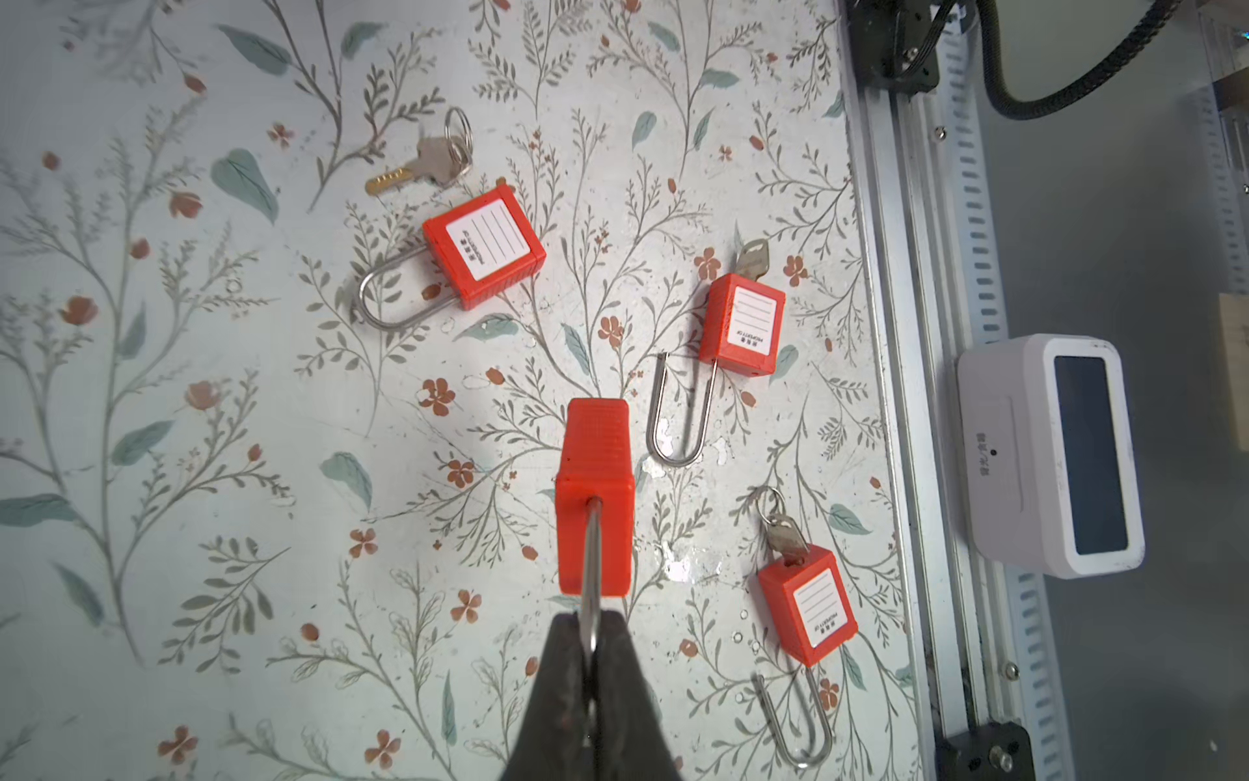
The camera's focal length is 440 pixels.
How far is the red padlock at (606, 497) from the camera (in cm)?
11.0
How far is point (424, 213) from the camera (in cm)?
21.7
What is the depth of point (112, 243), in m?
0.181
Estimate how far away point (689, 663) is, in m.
0.233
